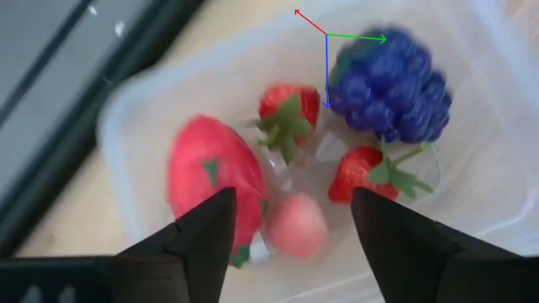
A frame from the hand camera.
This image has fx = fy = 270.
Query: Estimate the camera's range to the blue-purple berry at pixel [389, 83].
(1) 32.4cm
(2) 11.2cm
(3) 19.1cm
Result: (2)
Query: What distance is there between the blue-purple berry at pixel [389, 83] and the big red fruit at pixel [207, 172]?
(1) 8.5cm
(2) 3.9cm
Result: (1)
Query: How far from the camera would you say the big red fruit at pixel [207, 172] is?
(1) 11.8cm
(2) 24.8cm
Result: (1)
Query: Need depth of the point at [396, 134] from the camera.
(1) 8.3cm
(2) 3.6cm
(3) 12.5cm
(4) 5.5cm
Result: (3)
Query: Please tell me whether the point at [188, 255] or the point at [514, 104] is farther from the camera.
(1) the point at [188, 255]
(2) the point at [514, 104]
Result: (2)
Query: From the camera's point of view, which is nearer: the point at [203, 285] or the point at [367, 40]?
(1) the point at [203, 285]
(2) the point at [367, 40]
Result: (1)
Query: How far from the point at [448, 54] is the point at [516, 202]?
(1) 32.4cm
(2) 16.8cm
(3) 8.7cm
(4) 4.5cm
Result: (3)
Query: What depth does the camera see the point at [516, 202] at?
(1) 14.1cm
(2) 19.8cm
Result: (1)
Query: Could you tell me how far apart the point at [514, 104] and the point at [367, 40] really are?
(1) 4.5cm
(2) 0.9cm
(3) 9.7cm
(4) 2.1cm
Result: (3)
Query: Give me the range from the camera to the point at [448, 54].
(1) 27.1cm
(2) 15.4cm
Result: (2)
